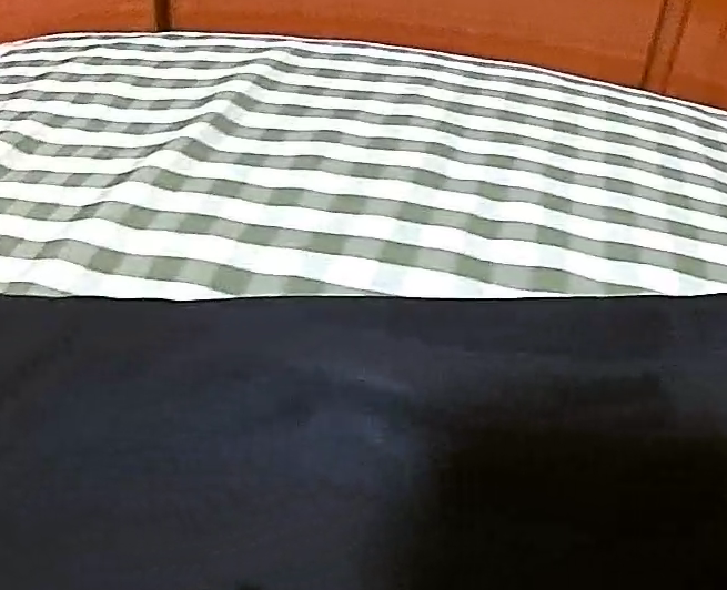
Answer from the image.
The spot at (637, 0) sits 0.413 m from the camera.
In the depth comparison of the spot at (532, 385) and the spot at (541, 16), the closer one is the spot at (532, 385).
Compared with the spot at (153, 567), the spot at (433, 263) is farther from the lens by 0.119 m.
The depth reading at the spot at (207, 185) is 0.296 m.
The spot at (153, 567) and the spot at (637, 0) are 0.448 m apart.
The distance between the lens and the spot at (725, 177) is 0.315 m.
